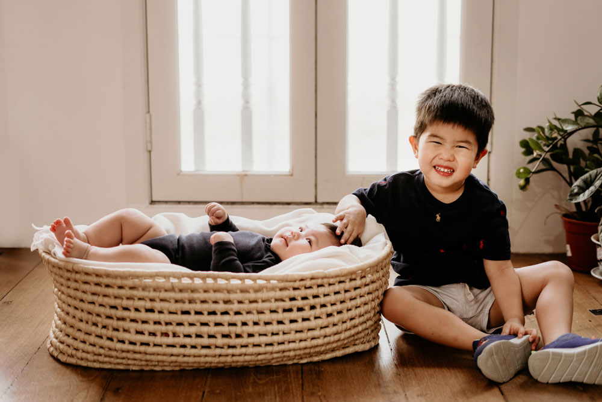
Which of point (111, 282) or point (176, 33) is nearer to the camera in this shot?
point (111, 282)

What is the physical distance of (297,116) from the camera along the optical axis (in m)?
2.13

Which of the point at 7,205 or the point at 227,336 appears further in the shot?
the point at 7,205

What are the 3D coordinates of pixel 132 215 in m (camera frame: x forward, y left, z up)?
(1.46, 0.42, -0.04)

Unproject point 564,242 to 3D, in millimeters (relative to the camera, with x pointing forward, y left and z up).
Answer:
(2162, -966, -152)

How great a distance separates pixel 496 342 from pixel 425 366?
0.18m

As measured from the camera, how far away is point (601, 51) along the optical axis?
2.06m

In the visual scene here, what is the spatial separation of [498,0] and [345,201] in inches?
41.4

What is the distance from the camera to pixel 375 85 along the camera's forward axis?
2170 mm

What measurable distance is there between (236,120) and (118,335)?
116 cm

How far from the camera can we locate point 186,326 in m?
1.18

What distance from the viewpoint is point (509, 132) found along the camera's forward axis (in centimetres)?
211

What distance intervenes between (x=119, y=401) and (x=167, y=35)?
139 cm

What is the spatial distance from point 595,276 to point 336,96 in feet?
3.39

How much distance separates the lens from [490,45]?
209 centimetres

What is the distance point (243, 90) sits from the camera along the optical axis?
2.18 m

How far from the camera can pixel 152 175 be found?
2.18 metres

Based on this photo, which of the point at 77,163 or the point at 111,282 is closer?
the point at 111,282

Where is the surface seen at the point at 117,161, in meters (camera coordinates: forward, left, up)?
(2.16, 0.67, 0.15)

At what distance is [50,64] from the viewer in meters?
2.11

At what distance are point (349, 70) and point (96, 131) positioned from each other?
0.95 m
